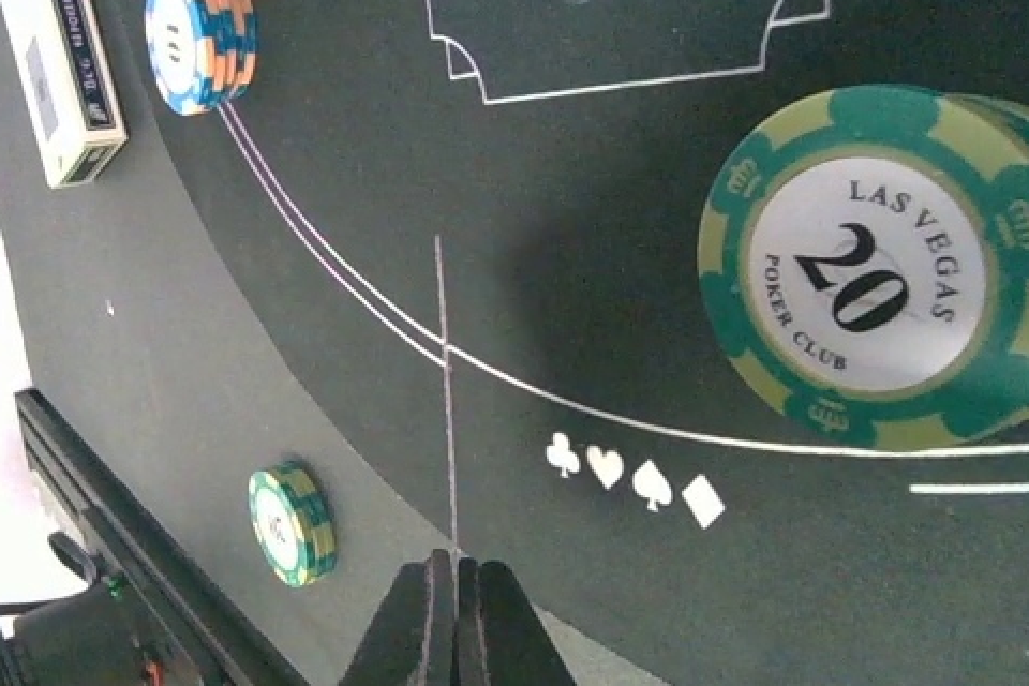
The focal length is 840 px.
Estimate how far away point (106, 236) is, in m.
0.391
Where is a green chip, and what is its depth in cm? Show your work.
Pixel: (890, 256)
Edge pixels: (890, 86), (890, 449)
Size in the image = 449 - 86 = 363 px
Real size ~ 3.8 cm
Distance from the camera = focal length * real size / size in the image = 840 * 3.8 / 363 = 8.8 cm
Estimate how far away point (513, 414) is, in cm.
17.5
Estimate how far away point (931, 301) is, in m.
0.083
